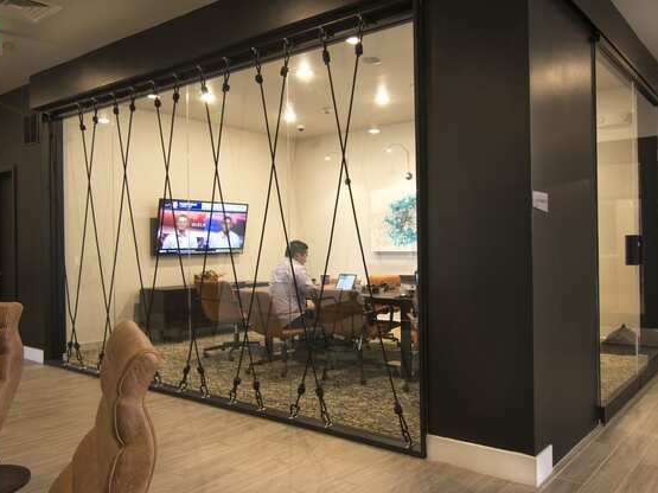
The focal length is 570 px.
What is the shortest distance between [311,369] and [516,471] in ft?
4.84

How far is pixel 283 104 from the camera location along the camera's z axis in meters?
3.93

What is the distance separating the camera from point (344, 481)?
9.41 ft

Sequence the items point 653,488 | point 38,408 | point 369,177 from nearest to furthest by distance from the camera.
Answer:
1. point 653,488
2. point 369,177
3. point 38,408

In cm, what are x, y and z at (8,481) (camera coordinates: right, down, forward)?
(-99, 73, 174)

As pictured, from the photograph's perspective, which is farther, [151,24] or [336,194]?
[151,24]

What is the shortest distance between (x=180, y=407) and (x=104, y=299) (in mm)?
1763

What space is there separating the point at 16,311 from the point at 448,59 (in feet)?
8.47

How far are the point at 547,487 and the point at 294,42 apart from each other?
3.01 meters

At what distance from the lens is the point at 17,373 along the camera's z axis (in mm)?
2745

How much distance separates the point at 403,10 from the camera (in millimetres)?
3279

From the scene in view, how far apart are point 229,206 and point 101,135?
6.47 feet

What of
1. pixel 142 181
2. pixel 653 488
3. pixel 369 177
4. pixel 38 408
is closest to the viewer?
pixel 653 488

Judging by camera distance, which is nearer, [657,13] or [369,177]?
[369,177]

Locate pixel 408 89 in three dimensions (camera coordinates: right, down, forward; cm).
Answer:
(46, -91, 332)

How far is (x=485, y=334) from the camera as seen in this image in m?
2.94

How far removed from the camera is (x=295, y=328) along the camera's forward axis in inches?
155

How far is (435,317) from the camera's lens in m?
3.12

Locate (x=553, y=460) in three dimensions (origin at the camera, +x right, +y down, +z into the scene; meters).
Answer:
(1.17, 1.12, 3.01)

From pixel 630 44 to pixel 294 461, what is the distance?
402 centimetres

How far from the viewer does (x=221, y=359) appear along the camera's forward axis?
14.6 ft

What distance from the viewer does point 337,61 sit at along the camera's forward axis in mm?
3644

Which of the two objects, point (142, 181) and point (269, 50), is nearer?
point (269, 50)
